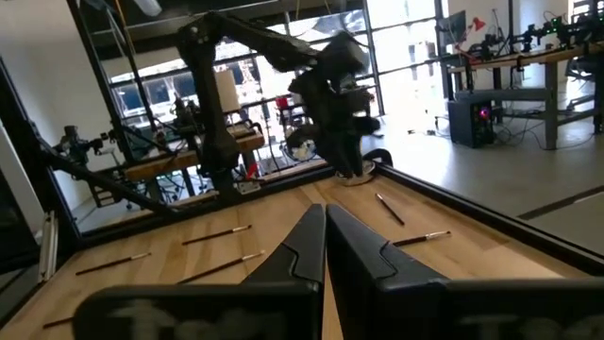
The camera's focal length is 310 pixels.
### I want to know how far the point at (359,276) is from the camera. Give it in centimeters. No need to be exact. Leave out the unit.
7

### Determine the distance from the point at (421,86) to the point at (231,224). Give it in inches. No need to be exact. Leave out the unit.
190

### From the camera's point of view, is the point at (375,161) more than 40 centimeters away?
yes

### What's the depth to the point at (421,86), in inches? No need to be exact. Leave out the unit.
189

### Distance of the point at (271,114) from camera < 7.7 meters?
yes

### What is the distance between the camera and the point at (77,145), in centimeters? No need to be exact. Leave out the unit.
172

